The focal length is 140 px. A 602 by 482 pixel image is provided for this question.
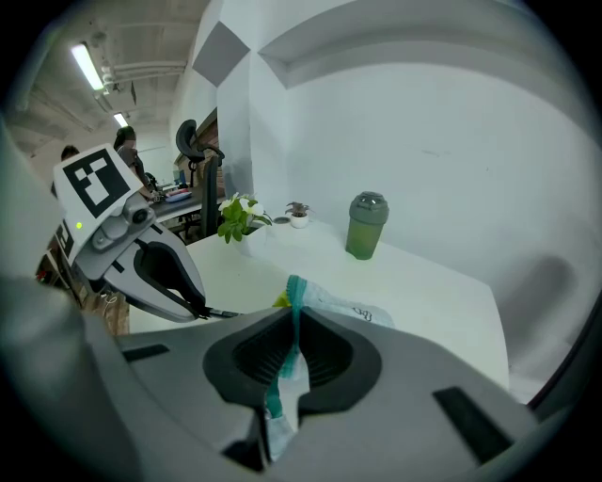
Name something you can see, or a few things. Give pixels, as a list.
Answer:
- pen (224,313)

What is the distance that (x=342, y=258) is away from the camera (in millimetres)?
340

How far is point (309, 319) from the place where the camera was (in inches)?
3.64

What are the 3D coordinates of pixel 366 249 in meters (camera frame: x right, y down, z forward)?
(0.154, 0.026, 0.315)

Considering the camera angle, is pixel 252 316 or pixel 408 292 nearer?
pixel 252 316

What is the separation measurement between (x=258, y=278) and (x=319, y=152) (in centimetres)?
51.2

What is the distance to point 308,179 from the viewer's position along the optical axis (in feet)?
1.970

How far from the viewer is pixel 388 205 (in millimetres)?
424

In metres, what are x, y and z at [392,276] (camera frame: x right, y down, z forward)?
(0.206, 0.086, 0.281)

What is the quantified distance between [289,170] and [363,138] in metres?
0.375

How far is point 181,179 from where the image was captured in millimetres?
2343

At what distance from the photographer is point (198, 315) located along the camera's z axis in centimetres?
13.3

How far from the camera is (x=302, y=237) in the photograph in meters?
0.425

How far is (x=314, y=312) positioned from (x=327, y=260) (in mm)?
241

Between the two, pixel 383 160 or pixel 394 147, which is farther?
pixel 383 160

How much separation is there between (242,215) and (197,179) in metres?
2.452

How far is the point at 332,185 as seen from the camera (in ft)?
1.770
